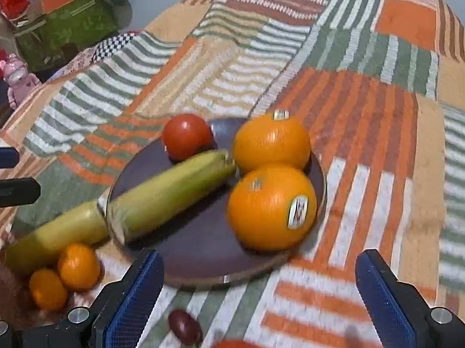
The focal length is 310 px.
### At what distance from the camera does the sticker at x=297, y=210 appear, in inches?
7.4 inches

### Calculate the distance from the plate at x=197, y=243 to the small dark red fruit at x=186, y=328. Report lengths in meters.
0.073 meters

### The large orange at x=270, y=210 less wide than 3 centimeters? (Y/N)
N

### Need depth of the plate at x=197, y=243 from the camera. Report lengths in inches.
9.2 inches

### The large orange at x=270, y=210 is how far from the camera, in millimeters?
191 millimeters

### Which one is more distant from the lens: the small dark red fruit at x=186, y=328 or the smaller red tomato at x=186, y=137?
the smaller red tomato

